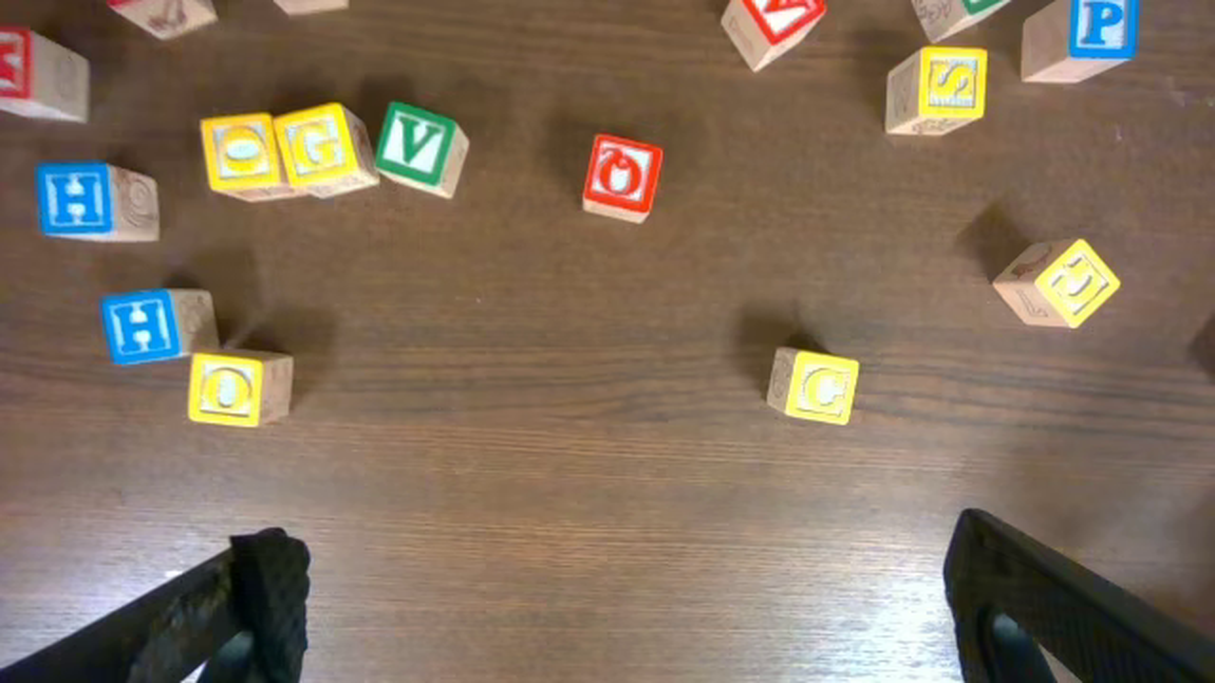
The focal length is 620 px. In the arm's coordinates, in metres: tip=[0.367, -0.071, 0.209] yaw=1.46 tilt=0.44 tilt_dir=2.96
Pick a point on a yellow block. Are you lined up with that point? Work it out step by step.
Yellow block: at (952, 67)
Going straight down, the gripper lands at: (590, 401)
Gap right in the image ≈ 0.166 m
Gap up in the image ≈ 0.160 m
Image right, in the arm's axes = (cos(yaw), sin(yaw)) = (cos(1.46), sin(1.46)) = (0.111, 0.994)
Image up, in the arm's axes = (-sin(yaw), cos(yaw)) = (-0.994, 0.111)
Move = gap right × image right + gap up × image up = 0.166 × (0.111, 0.994) + 0.160 × (-0.994, 0.111) = (-0.141, 0.183) m
Target = tip + move = (0.367, -0.071) + (-0.141, 0.183) = (0.226, 0.112) m
Length of the move = √((-0.141)² + 0.183²) = 0.231 m
Lined up (within 0.02 m)? 0.231 ≥ 0.02, so no
